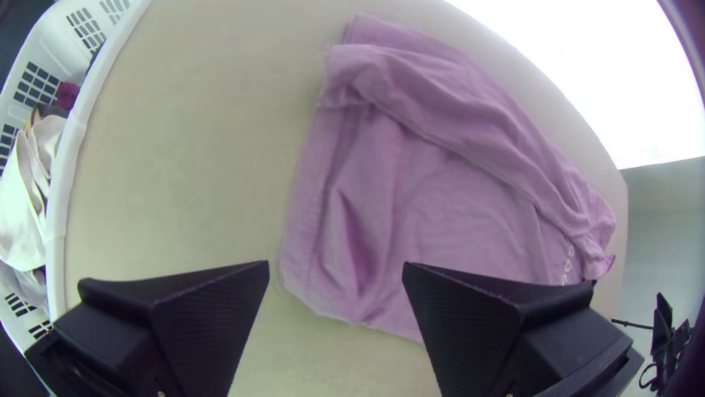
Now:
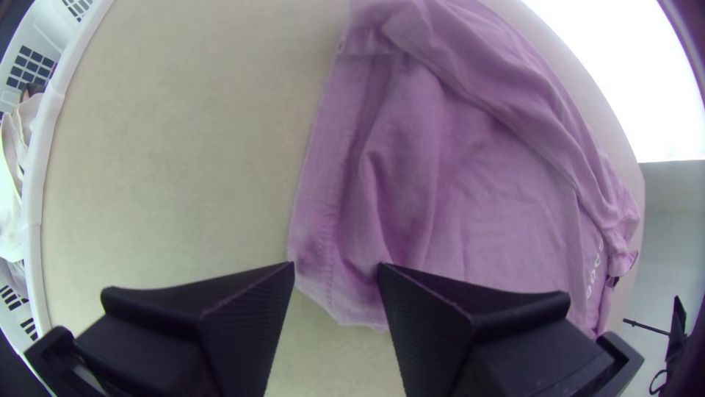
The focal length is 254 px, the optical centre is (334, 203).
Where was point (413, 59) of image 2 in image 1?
[377, 108]
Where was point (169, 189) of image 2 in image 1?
[184, 212]
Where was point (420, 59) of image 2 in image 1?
[381, 109]
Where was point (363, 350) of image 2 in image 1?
[339, 340]
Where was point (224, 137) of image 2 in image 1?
[228, 172]
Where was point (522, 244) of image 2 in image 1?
[478, 253]
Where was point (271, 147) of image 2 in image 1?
[265, 181]
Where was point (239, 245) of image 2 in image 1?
[241, 256]
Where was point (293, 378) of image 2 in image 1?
[284, 364]
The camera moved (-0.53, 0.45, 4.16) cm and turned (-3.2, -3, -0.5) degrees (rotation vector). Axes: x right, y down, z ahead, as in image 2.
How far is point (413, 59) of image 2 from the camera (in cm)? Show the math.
Same point in image 1: (377, 108)
Lens distortion: too large to triangulate
Depth ≈ 12.5 cm
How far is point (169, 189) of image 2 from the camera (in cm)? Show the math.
Same point in image 1: (184, 212)
Lens distortion: too large to triangulate
Depth ≈ 11.7 cm
